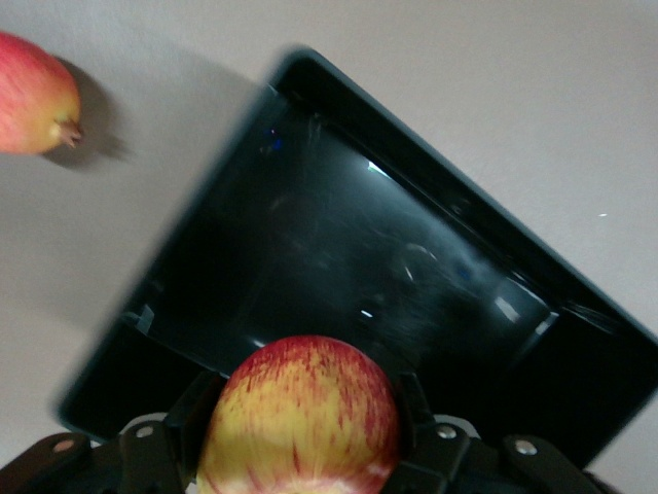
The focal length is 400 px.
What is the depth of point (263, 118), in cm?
30.2
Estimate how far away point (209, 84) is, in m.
0.309
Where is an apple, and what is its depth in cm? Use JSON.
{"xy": [304, 421], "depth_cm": 11.6}
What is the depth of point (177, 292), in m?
0.330
